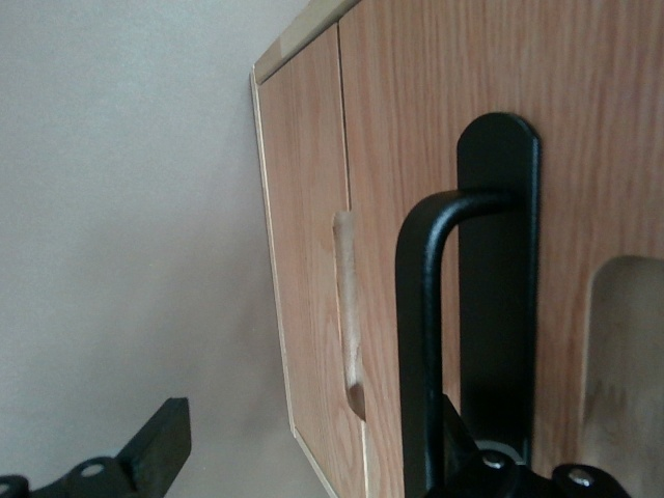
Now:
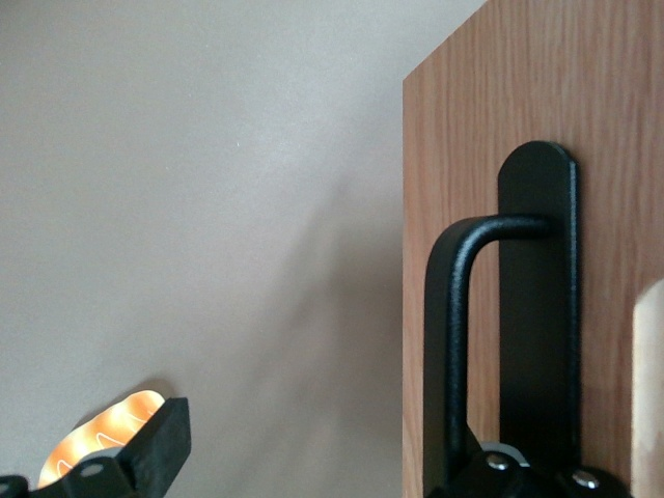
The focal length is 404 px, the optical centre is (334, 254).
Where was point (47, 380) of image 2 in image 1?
out of view
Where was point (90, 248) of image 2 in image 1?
out of view
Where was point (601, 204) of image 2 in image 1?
moved
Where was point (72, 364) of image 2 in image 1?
out of view
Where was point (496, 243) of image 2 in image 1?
moved
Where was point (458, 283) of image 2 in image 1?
moved
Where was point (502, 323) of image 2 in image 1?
moved
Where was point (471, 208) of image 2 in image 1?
moved
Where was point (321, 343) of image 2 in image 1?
[76, 348]
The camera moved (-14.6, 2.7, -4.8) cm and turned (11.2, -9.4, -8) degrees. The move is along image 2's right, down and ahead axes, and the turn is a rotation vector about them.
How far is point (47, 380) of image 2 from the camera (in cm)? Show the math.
Same point in image 1: out of view, so can't triangulate
Depth ≈ 31.2 cm
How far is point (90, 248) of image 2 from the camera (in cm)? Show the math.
Same point in image 1: out of view, so can't triangulate
Depth ≈ 31.7 cm
